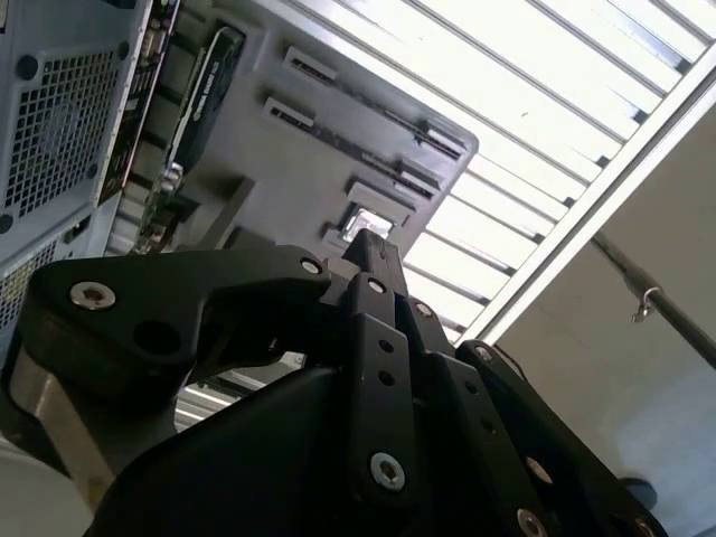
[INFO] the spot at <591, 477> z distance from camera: 0.083 m
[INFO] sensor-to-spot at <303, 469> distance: 0.066 m
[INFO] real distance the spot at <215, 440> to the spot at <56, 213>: 0.271 m
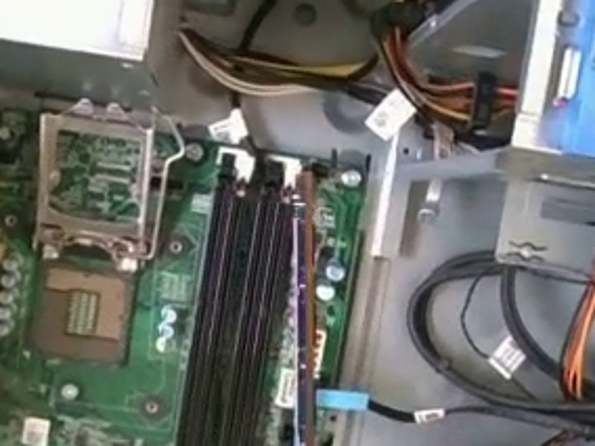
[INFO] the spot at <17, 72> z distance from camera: 0.298 m
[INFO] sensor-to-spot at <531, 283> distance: 0.402 m
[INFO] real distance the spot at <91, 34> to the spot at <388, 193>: 0.192 m
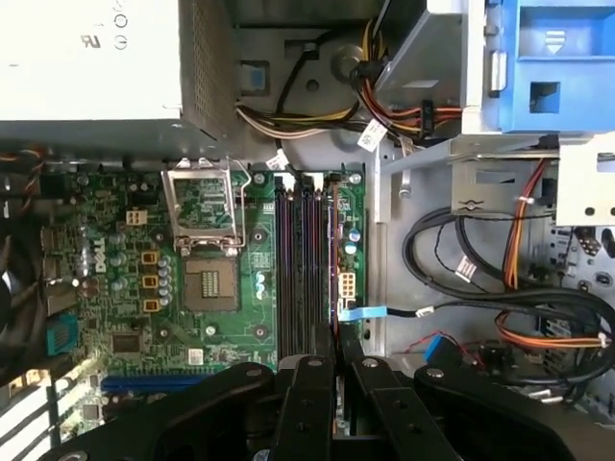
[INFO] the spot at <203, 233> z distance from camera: 0.281 m
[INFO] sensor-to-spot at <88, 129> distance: 0.159 m
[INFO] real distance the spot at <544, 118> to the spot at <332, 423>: 0.124 m
